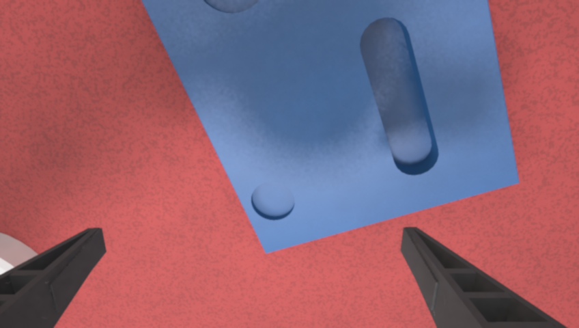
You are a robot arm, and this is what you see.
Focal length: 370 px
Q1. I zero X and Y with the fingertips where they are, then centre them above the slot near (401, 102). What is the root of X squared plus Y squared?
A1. ~3 inches

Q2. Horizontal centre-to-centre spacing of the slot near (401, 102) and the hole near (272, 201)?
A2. ~3 inches

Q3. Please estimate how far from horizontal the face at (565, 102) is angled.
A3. ~0°

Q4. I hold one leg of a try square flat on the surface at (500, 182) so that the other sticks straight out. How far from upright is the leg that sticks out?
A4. ~0°

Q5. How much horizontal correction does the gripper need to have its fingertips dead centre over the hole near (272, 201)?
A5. ~1 inch

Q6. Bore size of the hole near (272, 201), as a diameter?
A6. ~1 inch

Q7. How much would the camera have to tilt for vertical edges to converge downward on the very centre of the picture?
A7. ~24°

